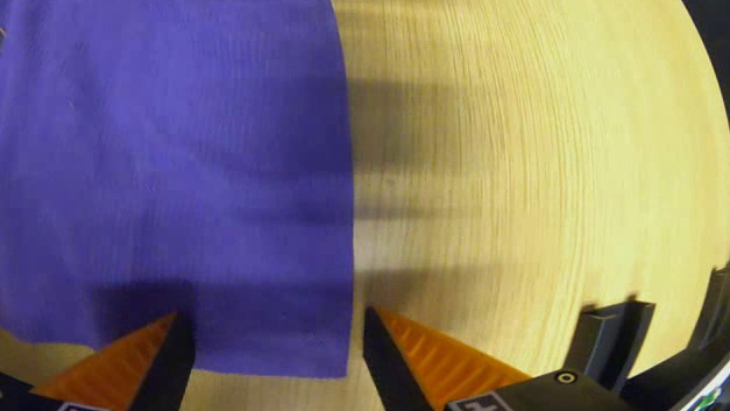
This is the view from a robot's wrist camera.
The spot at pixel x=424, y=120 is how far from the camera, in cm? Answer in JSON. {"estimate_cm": 15.1}
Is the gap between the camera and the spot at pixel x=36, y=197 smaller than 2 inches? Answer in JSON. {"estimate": false}
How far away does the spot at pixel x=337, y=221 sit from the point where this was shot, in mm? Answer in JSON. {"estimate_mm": 139}
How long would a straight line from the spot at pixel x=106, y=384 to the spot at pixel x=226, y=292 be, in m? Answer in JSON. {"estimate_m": 0.060}
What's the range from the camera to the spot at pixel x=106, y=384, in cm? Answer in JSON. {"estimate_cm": 7.7}
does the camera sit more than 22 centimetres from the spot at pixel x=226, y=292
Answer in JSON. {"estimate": false}
